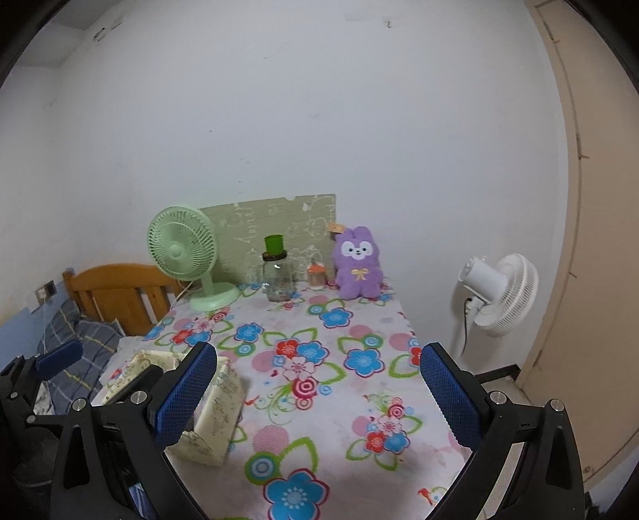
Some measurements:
To land on the white fan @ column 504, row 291, should the beige cloth @ column 205, row 445 move up or down on screen? up
To get to the white fan, must the purple plush bunny move right or left in the picture? right
With respect to the beige cloth @ column 205, row 445, is the white fan on the right or the left as seen in the photo? right
Measured from the purple plush bunny, is the beige cloth @ column 205, row 445 up or down in the camera frame? down
